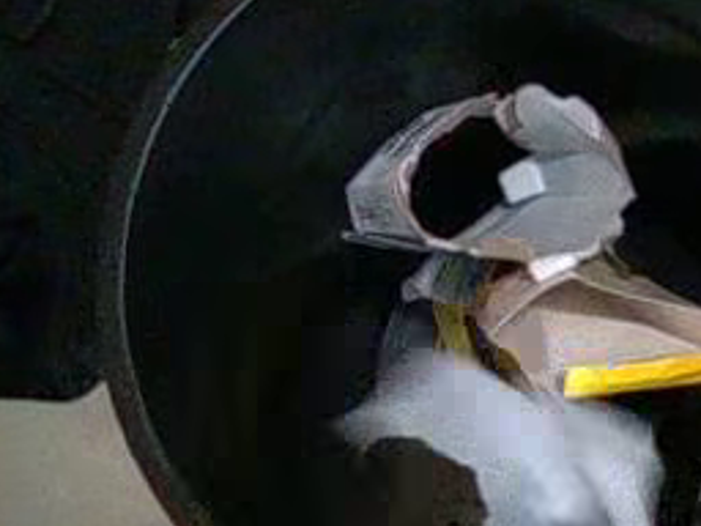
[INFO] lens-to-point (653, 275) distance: 432 mm
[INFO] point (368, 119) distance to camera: 439 mm
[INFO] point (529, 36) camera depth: 405 mm
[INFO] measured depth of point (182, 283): 393 mm
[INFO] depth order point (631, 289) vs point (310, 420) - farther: point (310, 420)
